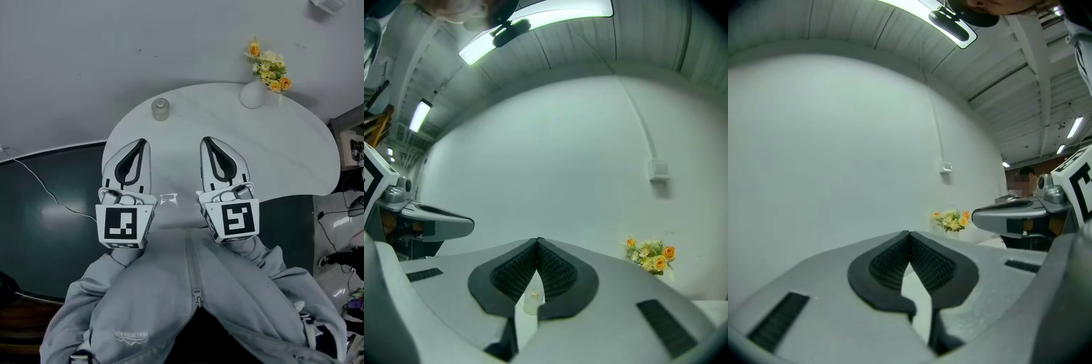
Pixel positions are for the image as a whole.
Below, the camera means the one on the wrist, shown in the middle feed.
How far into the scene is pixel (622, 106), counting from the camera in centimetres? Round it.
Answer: 50
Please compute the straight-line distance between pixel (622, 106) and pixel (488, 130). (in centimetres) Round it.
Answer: 103
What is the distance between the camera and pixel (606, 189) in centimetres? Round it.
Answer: 43
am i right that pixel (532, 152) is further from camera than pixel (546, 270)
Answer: Yes.
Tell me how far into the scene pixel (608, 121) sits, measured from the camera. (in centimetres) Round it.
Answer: 50
